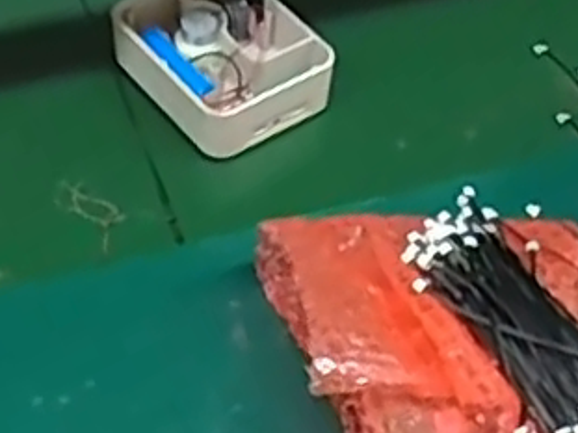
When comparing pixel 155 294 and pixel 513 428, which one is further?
pixel 155 294

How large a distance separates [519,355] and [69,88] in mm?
346

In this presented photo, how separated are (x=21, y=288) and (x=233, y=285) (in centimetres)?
12.2

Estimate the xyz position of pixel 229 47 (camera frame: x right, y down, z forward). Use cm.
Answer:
(-3.8, -10.7, 68.7)

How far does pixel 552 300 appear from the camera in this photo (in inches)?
21.78

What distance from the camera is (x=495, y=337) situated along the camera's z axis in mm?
525

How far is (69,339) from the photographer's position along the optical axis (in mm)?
572

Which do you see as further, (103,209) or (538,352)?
(103,209)

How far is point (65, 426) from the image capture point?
0.538 meters

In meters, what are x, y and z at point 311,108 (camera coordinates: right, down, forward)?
(0.014, -0.069, 0.697)

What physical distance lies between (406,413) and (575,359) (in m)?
0.085

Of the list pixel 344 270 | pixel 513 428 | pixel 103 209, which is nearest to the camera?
pixel 513 428

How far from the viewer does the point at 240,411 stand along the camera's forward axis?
0.545 meters

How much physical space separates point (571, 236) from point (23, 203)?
317 mm

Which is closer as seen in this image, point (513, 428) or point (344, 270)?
point (513, 428)

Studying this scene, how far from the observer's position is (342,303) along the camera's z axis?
53.0 centimetres

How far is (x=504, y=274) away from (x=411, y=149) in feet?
0.497

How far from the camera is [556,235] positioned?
578 mm

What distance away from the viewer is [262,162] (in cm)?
69.4

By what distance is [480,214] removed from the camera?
1.907ft

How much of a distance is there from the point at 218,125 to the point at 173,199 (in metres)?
0.053

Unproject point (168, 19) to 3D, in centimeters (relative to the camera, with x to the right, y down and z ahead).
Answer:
(-7.9, -12.9, 70.6)

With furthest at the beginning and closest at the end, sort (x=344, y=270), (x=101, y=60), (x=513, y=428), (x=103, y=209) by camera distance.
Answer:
(x=101, y=60)
(x=103, y=209)
(x=344, y=270)
(x=513, y=428)
